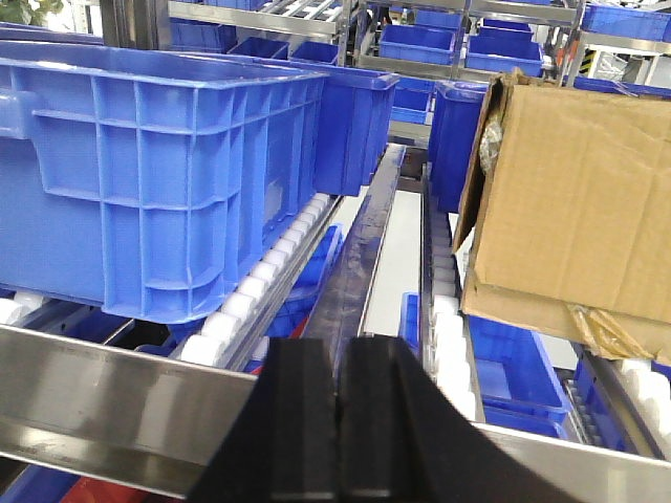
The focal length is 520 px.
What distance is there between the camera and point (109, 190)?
1.118ft

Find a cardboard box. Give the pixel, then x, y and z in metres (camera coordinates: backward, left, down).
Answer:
(577,198), at (-0.401, -0.181, -0.026)

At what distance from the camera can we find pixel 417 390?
0.092 meters

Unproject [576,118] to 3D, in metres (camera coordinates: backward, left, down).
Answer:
(-0.388, -0.174, -0.083)

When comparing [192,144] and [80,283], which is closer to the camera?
[192,144]

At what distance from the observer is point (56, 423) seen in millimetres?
321

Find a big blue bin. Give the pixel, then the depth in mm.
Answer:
[157,168], 334 mm

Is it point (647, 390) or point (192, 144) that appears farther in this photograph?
point (647, 390)

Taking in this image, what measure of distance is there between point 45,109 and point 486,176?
31.8 cm

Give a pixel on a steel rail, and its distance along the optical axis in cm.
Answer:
(95, 402), 31.2 cm

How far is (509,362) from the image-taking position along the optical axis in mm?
1263

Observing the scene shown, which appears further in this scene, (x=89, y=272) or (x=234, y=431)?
(x=89, y=272)

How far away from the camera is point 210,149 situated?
0.351 metres

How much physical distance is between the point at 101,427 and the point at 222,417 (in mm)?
77

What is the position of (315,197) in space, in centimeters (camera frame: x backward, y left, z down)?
(-75.2, 3.4, -5.0)

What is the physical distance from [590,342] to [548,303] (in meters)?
0.043

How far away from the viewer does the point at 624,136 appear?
1.258ft

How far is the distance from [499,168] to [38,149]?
12.79 inches

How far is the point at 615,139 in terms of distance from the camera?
385 millimetres

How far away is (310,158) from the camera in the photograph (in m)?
0.679
